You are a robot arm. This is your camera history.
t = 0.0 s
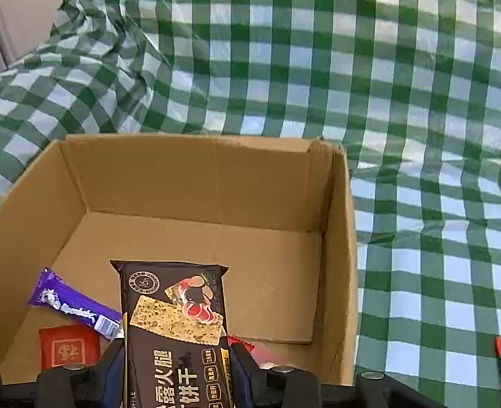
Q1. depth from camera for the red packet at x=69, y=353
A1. In camera coordinates, the red packet at x=69, y=353 has a depth of 11 inches.

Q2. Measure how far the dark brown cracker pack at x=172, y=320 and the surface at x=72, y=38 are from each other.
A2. The Euclidean distance from the dark brown cracker pack at x=172, y=320 to the surface at x=72, y=38 measures 22 inches.

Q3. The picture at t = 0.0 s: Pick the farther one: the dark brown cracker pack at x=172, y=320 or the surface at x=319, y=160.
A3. Of the two, the dark brown cracker pack at x=172, y=320 and the surface at x=319, y=160, the farther is the surface at x=319, y=160.

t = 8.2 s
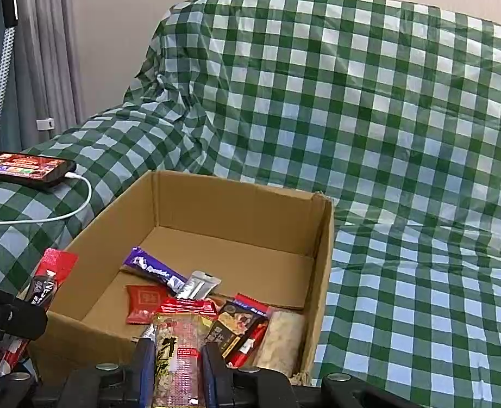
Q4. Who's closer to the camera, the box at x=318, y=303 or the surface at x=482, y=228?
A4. Of the two, the box at x=318, y=303 and the surface at x=482, y=228, the one nearest the camera is the box at x=318, y=303.

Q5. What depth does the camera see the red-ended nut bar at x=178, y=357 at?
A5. From the viewpoint of this photo, the red-ended nut bar at x=178, y=357 is 5 inches away.

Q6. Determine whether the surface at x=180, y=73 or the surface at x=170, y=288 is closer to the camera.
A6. Of the surface at x=180, y=73 and the surface at x=170, y=288, the lower depth value goes to the surface at x=170, y=288.

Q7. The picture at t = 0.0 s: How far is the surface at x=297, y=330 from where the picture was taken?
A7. The camera is separated from the surface at x=297, y=330 by 12 inches.

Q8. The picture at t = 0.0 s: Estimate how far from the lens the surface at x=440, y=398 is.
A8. The distance from the camera to the surface at x=440, y=398 is 11 inches.

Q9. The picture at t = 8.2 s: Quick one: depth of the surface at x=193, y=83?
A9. Seen from the camera, the surface at x=193, y=83 lies at a depth of 34 inches.

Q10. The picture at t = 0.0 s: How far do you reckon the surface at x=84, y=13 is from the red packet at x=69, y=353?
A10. A string stretched from the surface at x=84, y=13 to the red packet at x=69, y=353 would measure 21 inches.

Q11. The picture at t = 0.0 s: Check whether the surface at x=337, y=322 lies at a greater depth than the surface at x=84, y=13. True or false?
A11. False.

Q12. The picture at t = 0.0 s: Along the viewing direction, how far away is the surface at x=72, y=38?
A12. From where the picture was taken, the surface at x=72, y=38 is about 21 inches away.

